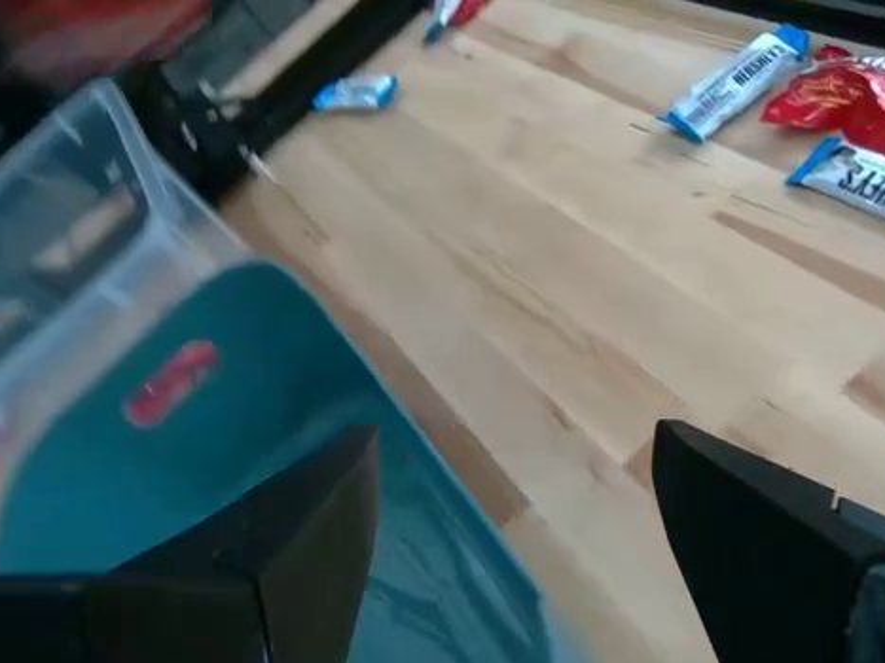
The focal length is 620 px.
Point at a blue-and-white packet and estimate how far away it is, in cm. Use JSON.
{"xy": [743, 78], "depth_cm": 36.0}
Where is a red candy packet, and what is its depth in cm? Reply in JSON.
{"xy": [868, 97], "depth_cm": 31.5}
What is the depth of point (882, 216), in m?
0.300
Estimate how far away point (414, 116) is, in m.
0.522
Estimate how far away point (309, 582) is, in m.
0.071
